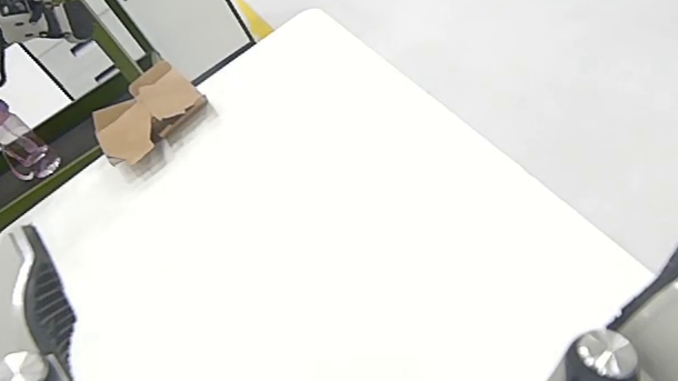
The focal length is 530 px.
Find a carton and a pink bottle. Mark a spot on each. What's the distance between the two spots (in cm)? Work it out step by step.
Carton: pixel (151, 112), depth: about 67.2 cm
Pink bottle: pixel (16, 140), depth: about 108.9 cm
Difference in the image plane: about 45.0 cm
Depth difference = 108.9 - 67.2 = 41.7 cm
Total distance = sqrt(difference in the image plane^2 + depth difference^2) = sqrt(45.0^2 + 41.7^2) = 61.4 cm
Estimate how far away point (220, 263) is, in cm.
50.1
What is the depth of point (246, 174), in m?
0.57
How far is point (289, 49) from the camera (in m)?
0.70
